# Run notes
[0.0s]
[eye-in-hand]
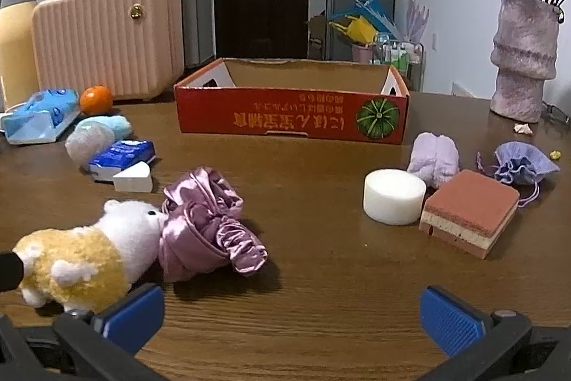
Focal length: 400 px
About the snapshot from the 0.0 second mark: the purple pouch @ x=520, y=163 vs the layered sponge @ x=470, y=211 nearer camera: layered sponge
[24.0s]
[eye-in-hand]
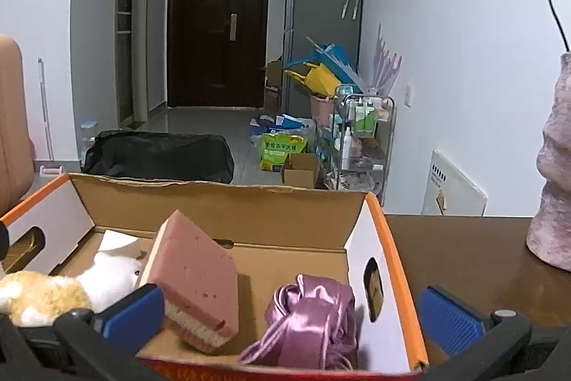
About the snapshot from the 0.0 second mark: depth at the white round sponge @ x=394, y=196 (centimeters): 34.9
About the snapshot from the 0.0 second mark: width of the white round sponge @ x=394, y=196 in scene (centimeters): 5.6
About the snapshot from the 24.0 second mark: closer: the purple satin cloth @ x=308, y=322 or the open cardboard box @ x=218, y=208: purple satin cloth
